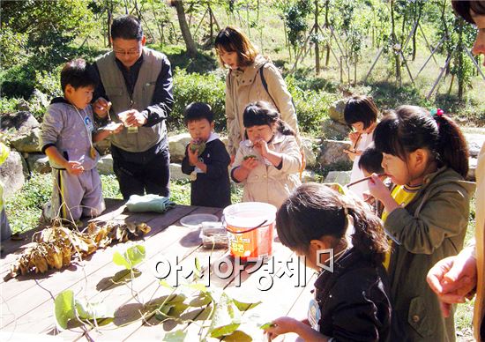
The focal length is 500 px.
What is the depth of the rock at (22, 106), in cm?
770.7
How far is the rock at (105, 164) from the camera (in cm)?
680.5
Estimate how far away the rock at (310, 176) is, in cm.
609.2
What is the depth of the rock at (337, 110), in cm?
690.6
